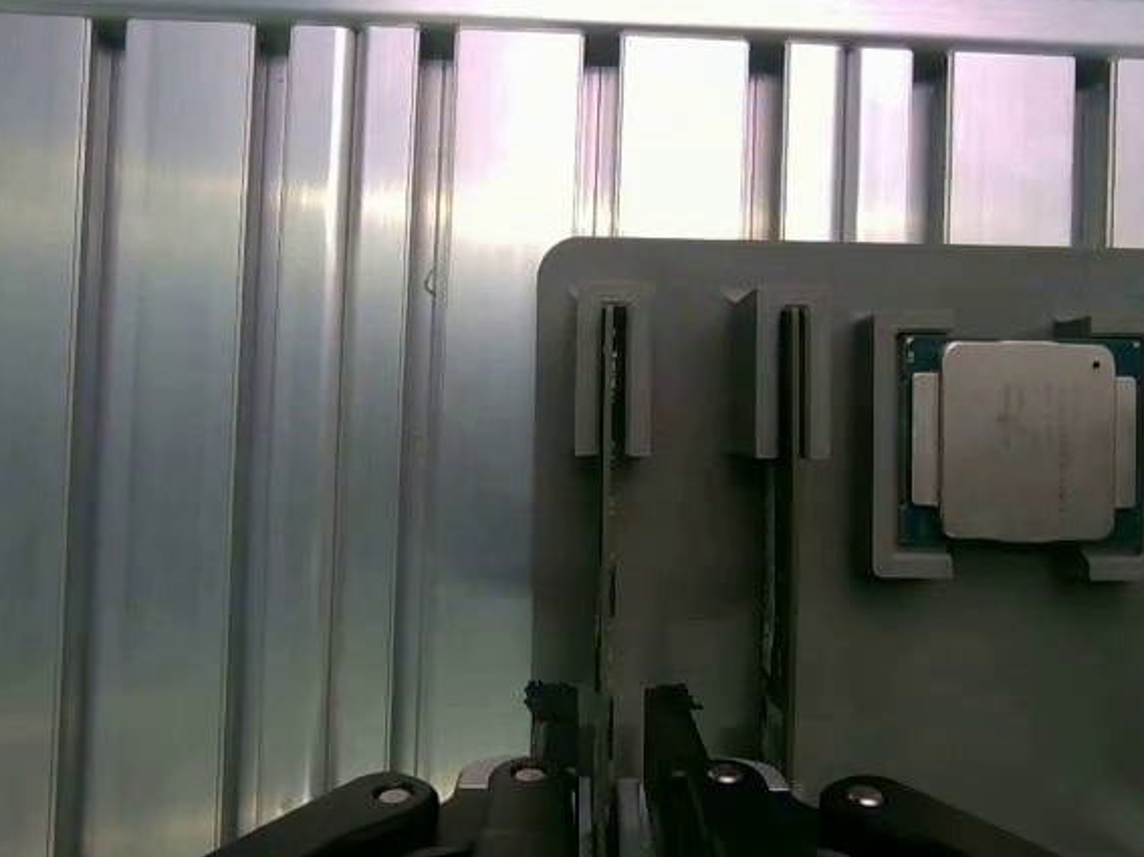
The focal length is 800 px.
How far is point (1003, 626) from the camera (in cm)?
18.1
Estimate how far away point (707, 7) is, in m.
0.192
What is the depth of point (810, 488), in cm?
18.0
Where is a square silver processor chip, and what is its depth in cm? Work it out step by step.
Location: (1030, 406)
Opposite edges: (1027, 341), (1027, 541)
Apparent size = 541 - 341 = 200 px
Actual size: about 4.3 cm
Depth = focal length * actual size / apparent size = 800 * 4.3 / 200 = 17.2 cm
